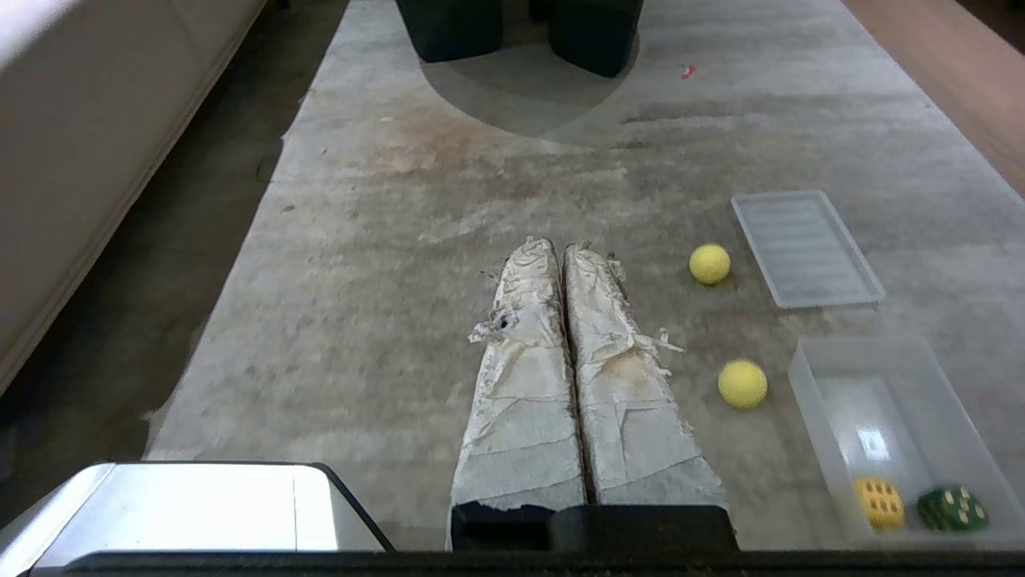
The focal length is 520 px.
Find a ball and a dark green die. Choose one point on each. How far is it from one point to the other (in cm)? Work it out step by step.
Ball: pixel (741, 377), depth ~ 72.7 cm
Dark green die: pixel (951, 511), depth ~ 61.7 cm
Offset in the image plane ~ 24.9 cm
Depth offset = 72.7 - 61.7 = 11.0 cm
Distance = sqrt(offset in the image plane**2 + depth offset**2) = sqrt(24.9**2 + 11.0**2) = 27.2 cm
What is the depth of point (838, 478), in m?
0.67
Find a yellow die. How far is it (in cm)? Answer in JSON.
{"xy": [881, 498], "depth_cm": 63.3}
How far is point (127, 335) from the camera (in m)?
0.90
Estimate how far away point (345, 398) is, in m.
0.80
